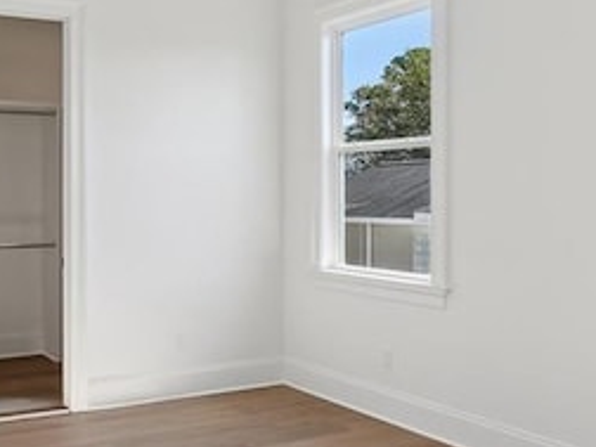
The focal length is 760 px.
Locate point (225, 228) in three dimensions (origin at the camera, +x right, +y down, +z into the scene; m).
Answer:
(-0.48, 0.03, 4.87)

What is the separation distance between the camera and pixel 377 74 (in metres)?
4.60

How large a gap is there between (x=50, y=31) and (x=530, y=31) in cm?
347

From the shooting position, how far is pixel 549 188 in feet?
12.0

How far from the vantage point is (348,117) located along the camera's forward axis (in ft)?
15.8

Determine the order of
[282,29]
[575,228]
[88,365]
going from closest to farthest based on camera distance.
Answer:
1. [575,228]
2. [88,365]
3. [282,29]

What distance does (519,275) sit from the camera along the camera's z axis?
12.4ft

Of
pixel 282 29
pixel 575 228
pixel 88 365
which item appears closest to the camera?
pixel 575 228

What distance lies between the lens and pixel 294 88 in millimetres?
5008

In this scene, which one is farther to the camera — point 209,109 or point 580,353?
point 209,109

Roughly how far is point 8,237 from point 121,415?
2017 millimetres

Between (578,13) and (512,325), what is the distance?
4.58 ft

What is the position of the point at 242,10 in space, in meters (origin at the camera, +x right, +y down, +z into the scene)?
(-0.37, -1.37, 4.89)

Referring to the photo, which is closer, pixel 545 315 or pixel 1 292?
pixel 545 315

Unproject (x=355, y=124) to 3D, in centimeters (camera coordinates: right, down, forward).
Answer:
(31, -60, 476)

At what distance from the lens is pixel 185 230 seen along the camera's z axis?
15.3 ft

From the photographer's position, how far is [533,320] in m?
3.73

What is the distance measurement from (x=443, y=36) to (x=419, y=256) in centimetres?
118

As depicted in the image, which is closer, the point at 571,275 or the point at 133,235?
the point at 571,275

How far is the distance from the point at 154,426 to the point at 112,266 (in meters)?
0.95

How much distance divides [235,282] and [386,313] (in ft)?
3.30

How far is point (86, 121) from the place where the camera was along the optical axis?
422 centimetres

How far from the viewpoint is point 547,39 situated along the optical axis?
11.9ft
